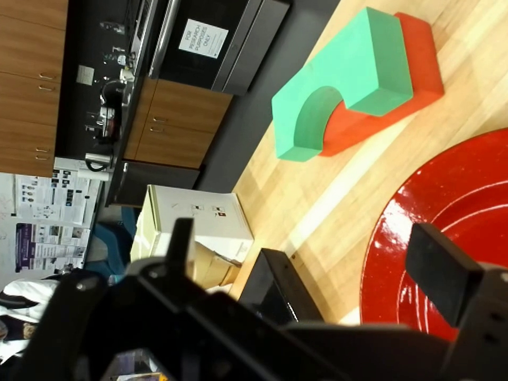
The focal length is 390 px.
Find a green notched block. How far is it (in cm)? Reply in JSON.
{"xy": [355, 73], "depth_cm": 31.2}
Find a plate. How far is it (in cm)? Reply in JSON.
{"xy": [487, 191], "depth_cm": 26.8}
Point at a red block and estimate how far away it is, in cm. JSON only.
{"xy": [353, 126], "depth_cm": 36.9}
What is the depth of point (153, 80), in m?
2.892
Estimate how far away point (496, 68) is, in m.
0.286
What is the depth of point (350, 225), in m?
0.409
